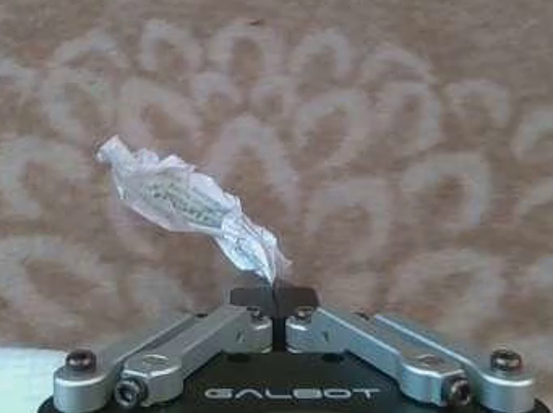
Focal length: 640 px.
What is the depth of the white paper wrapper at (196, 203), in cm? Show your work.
Actual span ≈ 2.4 cm
Edge pixels: (181, 231), (211, 178)
Span in the image = sqrt((211 - 181)^2 + (231 - 178)^2) = 61 px
Depth = focal length * actual span / span in the image = 640 * 2.4 / 61 = 25.2 cm
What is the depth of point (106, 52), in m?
0.34
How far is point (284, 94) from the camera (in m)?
0.33
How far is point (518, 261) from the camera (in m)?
0.26
